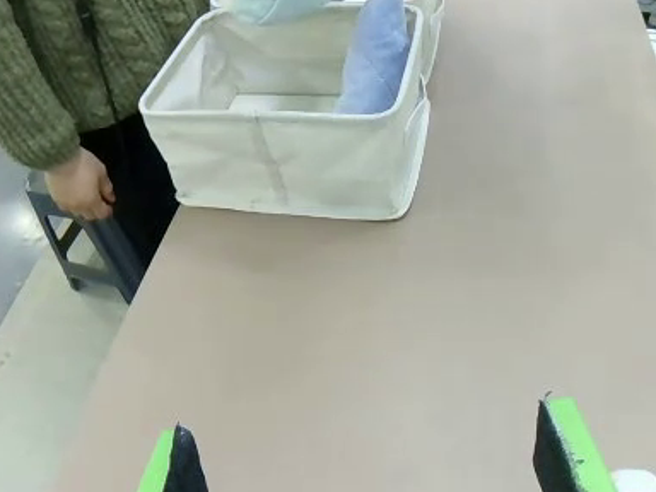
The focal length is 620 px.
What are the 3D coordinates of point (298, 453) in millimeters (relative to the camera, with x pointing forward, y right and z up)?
(512, -25, -178)

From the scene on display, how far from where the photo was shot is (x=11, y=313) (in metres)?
1.792

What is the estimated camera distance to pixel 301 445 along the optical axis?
0.517 metres

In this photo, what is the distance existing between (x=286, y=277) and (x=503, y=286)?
21.8 centimetres

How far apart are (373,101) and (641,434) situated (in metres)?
0.418

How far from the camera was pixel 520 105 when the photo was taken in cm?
75.3

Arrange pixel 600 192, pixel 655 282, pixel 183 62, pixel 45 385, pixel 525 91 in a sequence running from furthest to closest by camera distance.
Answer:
pixel 45 385 > pixel 525 91 > pixel 183 62 > pixel 600 192 > pixel 655 282

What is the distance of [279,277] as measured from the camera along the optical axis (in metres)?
0.634

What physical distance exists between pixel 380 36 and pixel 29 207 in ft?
6.185

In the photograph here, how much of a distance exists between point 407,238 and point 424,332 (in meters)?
0.115

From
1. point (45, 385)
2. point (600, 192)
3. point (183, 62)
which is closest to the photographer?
point (600, 192)

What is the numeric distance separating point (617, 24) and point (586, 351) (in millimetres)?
578

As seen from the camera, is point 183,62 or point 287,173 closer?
point 287,173

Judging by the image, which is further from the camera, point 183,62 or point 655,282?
point 183,62

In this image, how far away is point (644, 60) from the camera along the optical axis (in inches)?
30.95

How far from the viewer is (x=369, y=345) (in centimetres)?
56.9

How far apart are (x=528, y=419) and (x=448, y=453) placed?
0.076 metres

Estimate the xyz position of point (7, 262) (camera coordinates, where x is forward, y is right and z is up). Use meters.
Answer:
(1.946, -1.104, -0.054)

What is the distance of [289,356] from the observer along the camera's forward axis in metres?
0.573

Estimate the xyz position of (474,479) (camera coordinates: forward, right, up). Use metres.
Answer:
(0.476, 0.121, -0.191)

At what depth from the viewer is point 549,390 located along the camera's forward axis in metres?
0.515

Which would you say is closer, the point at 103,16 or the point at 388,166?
the point at 388,166

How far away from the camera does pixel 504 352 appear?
0.544 metres
